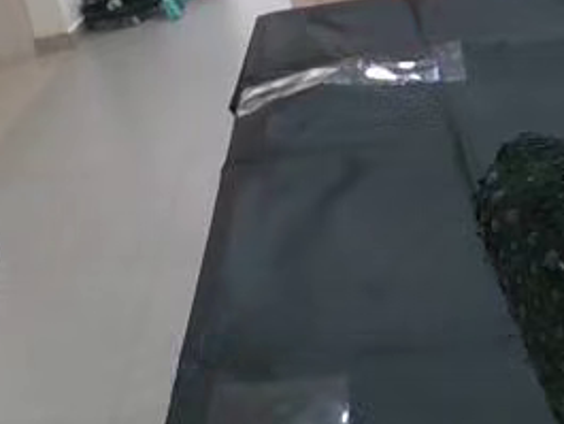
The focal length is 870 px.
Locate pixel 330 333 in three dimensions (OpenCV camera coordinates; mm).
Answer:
(21, 55, 404)

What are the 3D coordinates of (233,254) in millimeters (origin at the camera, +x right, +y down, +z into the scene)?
(-27, 23, 475)

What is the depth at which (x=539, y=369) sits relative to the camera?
95 millimetres

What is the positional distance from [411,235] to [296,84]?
24.8 cm

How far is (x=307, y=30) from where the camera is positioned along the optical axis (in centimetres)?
80.3

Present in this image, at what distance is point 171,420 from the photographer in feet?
1.21

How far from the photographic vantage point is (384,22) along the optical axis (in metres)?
0.79

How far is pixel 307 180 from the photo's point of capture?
1.762 feet

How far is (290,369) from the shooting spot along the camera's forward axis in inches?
15.22

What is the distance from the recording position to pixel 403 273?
436 mm

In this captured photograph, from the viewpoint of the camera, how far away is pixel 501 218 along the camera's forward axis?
0.10m

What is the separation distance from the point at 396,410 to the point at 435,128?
0.26 m

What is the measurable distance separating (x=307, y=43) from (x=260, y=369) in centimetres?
44.0

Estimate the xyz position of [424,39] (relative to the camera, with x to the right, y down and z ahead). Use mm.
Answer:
(116, -143, 730)

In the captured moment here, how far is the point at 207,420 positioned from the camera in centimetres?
36.5
